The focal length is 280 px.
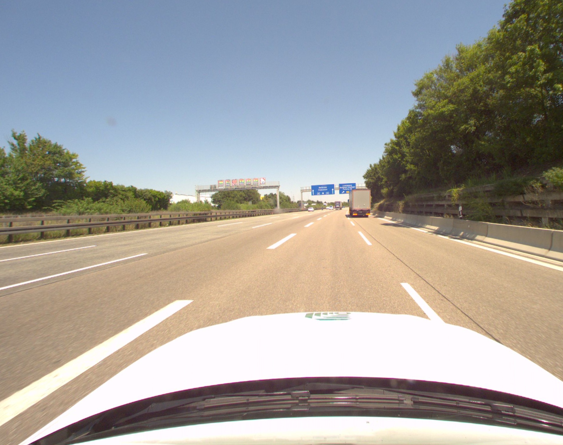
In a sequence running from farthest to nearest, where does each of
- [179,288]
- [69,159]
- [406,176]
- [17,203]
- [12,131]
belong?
1. [69,159]
2. [12,131]
3. [17,203]
4. [406,176]
5. [179,288]

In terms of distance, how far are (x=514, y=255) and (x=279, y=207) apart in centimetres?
6632

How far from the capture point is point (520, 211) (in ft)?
33.4

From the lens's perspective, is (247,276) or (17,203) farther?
(17,203)

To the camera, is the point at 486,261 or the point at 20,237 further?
the point at 20,237

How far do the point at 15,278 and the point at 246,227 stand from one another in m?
15.6

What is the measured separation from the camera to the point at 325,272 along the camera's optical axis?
21.6ft

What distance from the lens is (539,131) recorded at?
11.4 metres

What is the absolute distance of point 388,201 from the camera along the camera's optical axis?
46030mm

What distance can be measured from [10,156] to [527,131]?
51.5m

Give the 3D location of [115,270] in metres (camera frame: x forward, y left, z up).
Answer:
(7.91, 4.06, -1.14)

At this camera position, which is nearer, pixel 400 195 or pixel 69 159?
pixel 400 195

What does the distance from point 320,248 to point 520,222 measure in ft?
27.3

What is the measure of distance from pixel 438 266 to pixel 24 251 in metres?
14.6

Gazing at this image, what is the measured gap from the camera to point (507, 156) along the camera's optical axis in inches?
519

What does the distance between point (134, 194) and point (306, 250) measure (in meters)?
55.2

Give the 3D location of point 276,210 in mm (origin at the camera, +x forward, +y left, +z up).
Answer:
(65605, 559, 2866)

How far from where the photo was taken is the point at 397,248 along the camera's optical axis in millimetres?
10030

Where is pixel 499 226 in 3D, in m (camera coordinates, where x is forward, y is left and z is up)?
(9.73, -8.41, -0.19)

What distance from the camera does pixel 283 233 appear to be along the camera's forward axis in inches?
669

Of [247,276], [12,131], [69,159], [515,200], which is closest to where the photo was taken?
[247,276]

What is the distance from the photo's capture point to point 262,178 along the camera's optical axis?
75.2 meters

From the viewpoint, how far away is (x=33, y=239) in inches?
636
